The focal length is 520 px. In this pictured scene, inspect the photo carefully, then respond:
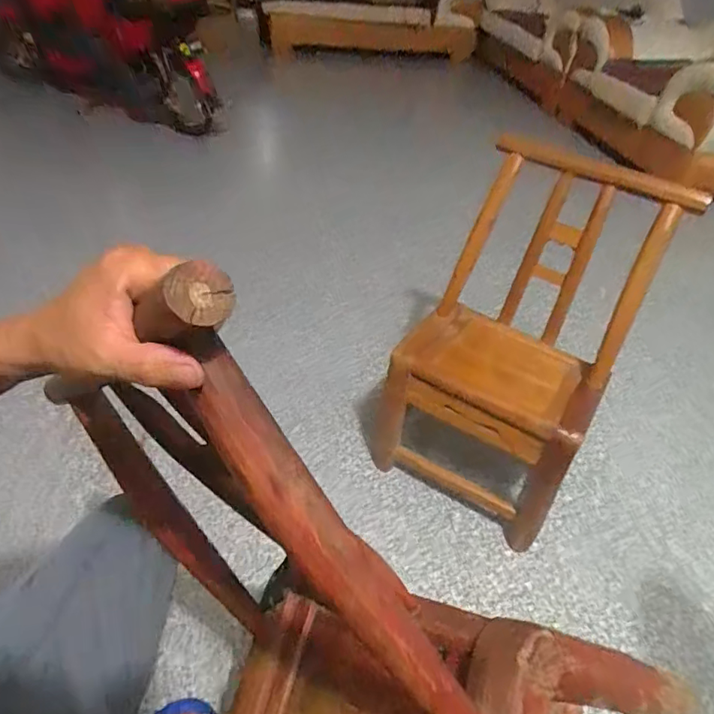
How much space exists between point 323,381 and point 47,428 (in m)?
0.617

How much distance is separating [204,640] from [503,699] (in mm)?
633

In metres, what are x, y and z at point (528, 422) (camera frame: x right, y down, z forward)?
(0.290, 0.111, 0.866)

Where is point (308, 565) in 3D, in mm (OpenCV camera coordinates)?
(-28, 121, 298)

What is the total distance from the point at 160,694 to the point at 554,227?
1020 millimetres

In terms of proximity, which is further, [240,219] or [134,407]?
[240,219]

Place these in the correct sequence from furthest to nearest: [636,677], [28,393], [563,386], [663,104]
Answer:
[663,104] > [28,393] > [563,386] > [636,677]

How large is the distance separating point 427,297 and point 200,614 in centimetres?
102.8

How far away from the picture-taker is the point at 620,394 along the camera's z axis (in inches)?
53.21

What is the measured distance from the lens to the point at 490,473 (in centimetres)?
109.7

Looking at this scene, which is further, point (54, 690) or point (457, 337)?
point (457, 337)

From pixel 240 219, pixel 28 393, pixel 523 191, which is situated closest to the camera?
pixel 28 393

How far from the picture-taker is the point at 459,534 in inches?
40.13

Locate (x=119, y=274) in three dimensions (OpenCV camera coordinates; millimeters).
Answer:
(-124, -43, 272)

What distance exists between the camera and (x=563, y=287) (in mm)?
997

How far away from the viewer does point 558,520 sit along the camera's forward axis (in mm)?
1059

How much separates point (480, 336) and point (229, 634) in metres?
0.710

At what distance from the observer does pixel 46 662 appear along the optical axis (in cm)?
45.7

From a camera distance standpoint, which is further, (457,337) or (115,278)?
(457,337)

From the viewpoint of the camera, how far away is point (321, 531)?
0.966 ft

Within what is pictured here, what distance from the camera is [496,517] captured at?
1.048 m

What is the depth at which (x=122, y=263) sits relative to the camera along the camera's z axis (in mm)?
270

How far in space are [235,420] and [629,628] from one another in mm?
945
